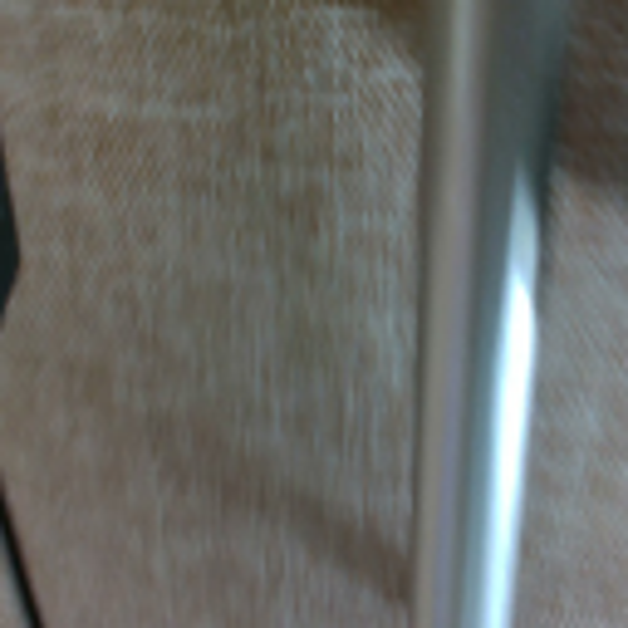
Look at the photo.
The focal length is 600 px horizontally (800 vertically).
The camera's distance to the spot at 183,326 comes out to 99 mm.
